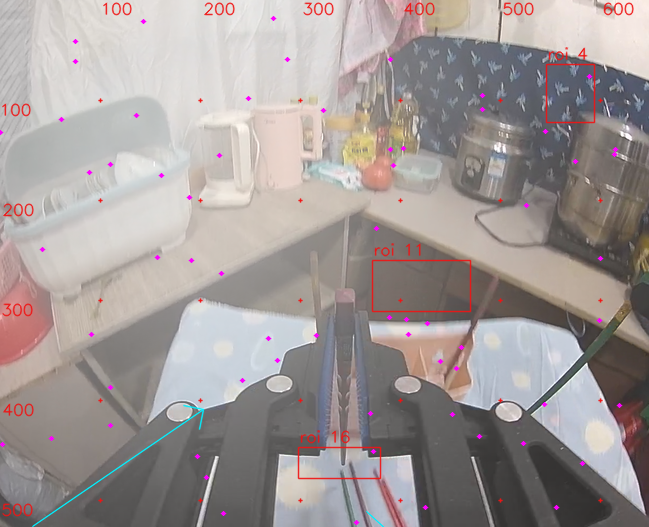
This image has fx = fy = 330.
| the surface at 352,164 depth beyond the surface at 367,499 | 27.9 inches |
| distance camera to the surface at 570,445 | 12.6 inches |
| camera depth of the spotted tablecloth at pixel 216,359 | 19.2 inches |
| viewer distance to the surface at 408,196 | 37.1 inches |
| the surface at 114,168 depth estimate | 23.7 inches |
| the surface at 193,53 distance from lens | 26.6 inches |
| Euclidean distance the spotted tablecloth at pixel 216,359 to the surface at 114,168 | 18.9 inches |
